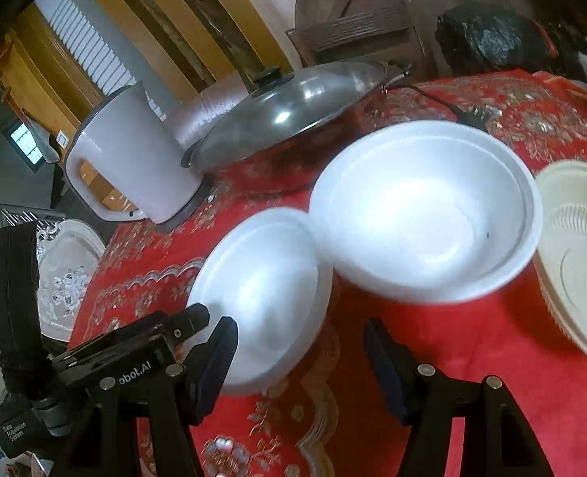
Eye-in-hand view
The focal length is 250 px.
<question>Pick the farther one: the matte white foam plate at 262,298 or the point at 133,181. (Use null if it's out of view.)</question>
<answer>point at 133,181</answer>
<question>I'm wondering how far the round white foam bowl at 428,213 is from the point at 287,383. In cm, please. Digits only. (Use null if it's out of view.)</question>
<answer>16.1</answer>
